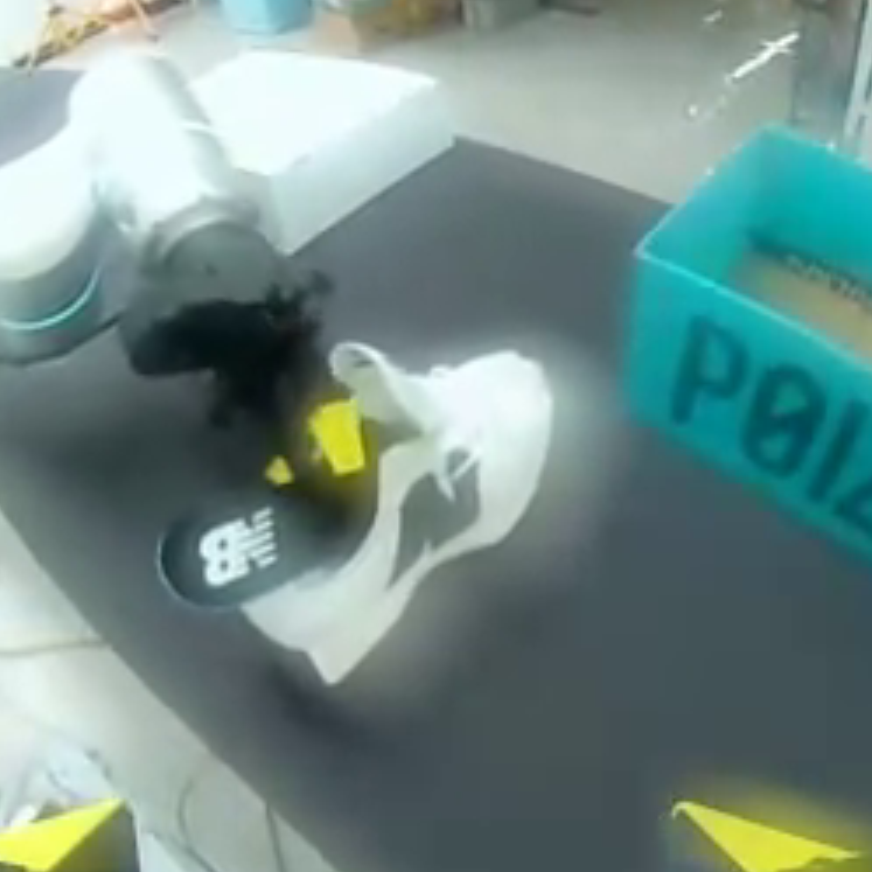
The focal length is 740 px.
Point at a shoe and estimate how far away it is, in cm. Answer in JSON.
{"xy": [471, 425], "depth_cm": 48.3}
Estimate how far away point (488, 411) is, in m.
0.49
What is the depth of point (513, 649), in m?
0.48
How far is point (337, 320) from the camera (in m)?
0.67
